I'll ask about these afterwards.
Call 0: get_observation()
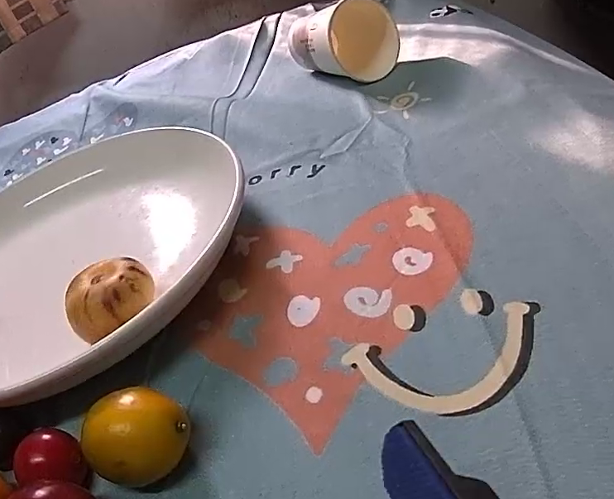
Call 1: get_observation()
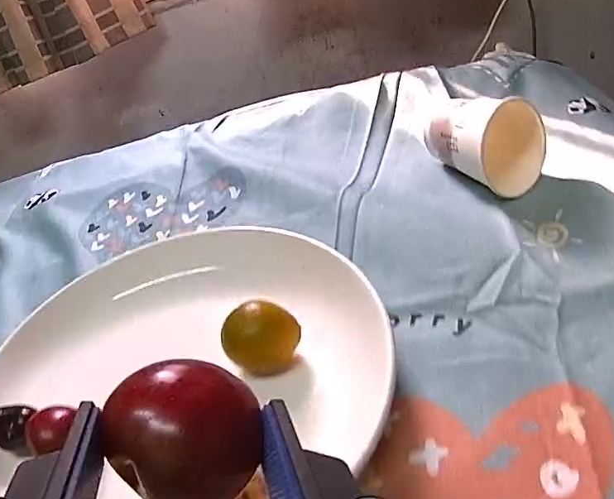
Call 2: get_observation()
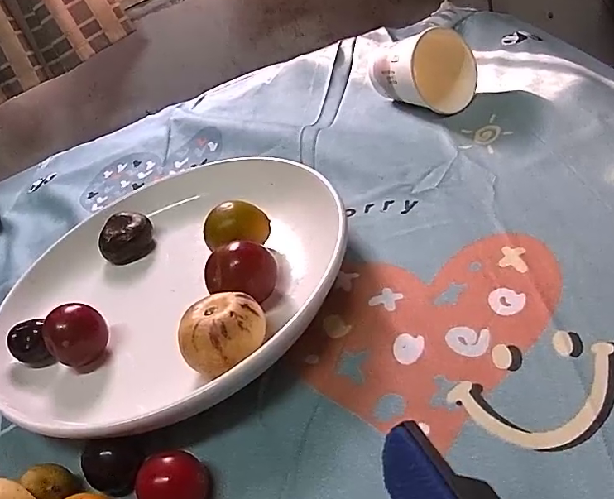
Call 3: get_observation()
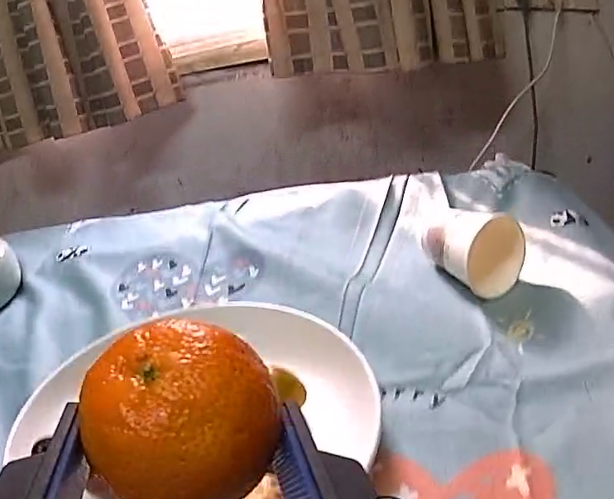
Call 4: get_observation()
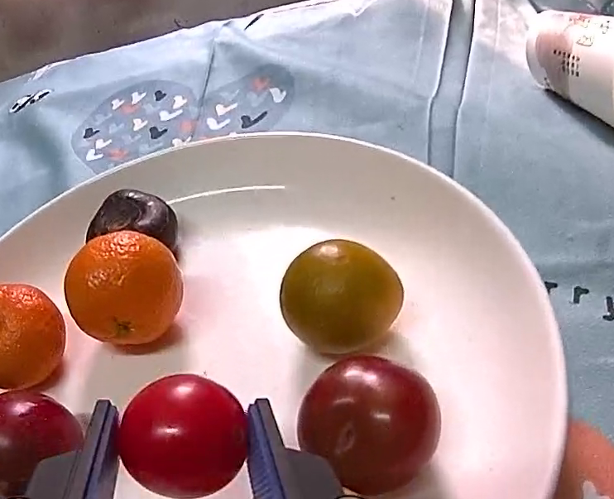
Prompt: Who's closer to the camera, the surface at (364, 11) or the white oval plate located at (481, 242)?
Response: the white oval plate located at (481, 242)

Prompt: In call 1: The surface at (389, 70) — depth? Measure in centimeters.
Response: around 102.7 cm

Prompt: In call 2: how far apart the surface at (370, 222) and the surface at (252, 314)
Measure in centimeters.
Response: around 12.0 cm

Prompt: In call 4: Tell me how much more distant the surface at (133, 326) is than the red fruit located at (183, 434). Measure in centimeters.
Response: around 7.3 cm

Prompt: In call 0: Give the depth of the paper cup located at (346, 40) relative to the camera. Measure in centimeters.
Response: around 38.4 cm

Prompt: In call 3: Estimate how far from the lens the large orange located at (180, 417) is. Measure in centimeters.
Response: around 8.8 cm

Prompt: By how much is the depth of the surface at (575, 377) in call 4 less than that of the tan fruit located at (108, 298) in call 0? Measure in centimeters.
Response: 5.4 cm

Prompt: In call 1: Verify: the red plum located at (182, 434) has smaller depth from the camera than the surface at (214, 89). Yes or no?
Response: yes

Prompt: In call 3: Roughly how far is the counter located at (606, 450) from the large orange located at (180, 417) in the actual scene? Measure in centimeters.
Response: around 29.1 cm

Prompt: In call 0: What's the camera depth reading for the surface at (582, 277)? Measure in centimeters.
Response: around 19.8 cm

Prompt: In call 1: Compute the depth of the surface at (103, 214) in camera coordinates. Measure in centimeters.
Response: around 47.8 cm

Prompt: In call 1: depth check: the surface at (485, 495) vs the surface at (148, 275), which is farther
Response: the surface at (148, 275)

